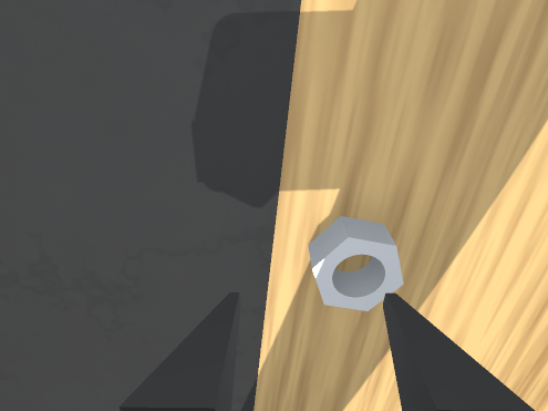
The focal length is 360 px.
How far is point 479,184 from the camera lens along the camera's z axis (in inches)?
6.61

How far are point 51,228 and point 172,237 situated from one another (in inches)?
2.23

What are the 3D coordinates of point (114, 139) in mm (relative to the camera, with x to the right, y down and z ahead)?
(-67, -28, 158)

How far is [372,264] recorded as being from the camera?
182 mm

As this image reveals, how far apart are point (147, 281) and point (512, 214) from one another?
0.186 m

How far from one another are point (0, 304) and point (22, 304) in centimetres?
1.2

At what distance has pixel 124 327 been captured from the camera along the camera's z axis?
0.204 m

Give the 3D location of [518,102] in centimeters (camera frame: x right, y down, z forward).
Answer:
(10.2, -4.2, 15.2)

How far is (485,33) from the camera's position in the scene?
0.464 feet

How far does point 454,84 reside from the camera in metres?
0.149

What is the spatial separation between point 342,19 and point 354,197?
0.240ft

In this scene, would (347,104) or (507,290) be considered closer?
(347,104)

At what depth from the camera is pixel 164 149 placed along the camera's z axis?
160mm

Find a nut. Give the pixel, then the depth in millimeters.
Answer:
(361, 280), 180 millimeters

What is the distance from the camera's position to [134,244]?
181 millimetres

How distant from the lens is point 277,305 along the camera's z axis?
0.198 metres
